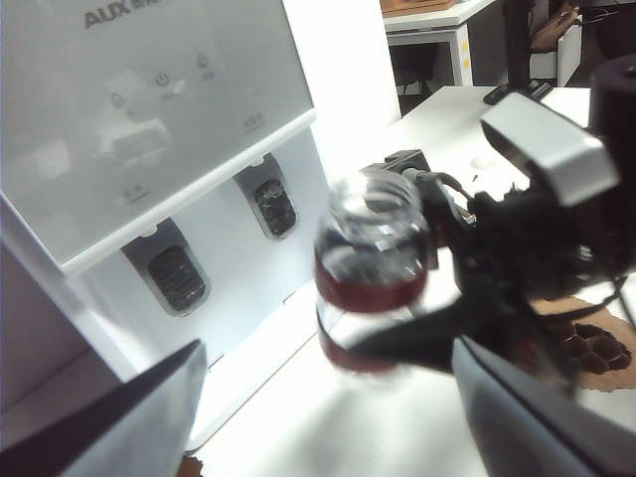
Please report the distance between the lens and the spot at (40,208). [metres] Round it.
It's roughly 0.26 metres from the lens.
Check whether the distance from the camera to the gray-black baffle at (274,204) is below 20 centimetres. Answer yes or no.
no
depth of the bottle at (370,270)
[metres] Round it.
I'd say 0.21 metres.
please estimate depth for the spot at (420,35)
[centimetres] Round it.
The spot at (420,35) sits about 126 centimetres away.
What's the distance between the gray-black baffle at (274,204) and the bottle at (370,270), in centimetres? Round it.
Looks like 20 centimetres.
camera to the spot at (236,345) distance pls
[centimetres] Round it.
Approximately 47 centimetres.
